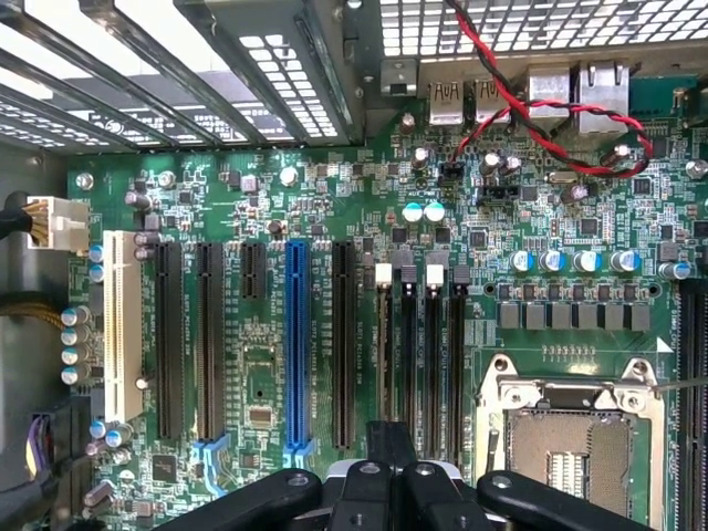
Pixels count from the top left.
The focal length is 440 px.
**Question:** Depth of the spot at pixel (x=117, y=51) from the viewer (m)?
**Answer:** I'd estimate 0.111 metres.

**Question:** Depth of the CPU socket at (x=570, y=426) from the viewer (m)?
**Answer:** I'd estimate 0.184 metres.

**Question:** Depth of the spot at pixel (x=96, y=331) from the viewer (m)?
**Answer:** I'd estimate 0.208 metres.

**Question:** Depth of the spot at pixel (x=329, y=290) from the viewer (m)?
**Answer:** I'd estimate 0.196 metres.

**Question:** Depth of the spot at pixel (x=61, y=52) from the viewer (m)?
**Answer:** I'd estimate 0.109 metres.

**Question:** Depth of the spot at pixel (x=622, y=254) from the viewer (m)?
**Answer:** I'd estimate 0.174 metres.

